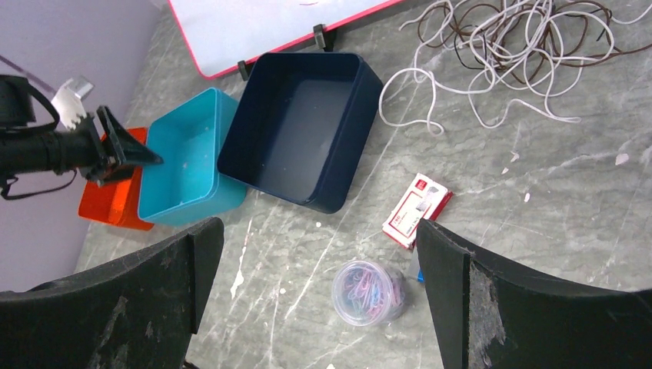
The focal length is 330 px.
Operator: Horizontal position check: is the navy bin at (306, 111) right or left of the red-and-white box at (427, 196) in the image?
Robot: left
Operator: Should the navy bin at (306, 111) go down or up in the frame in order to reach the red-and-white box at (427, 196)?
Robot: down
